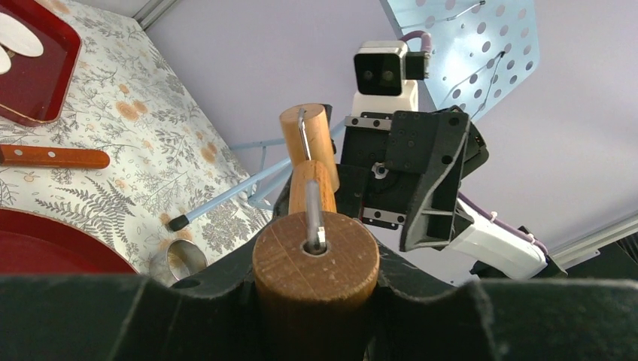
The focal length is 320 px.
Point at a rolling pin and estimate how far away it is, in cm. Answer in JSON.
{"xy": [315, 252], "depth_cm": 8.6}
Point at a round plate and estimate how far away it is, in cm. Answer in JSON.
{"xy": [47, 247], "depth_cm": 32.4}
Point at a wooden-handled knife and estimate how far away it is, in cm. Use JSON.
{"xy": [19, 156], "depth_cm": 33.9}
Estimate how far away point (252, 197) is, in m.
0.702
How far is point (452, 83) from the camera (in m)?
0.616
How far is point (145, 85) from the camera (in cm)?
63.8
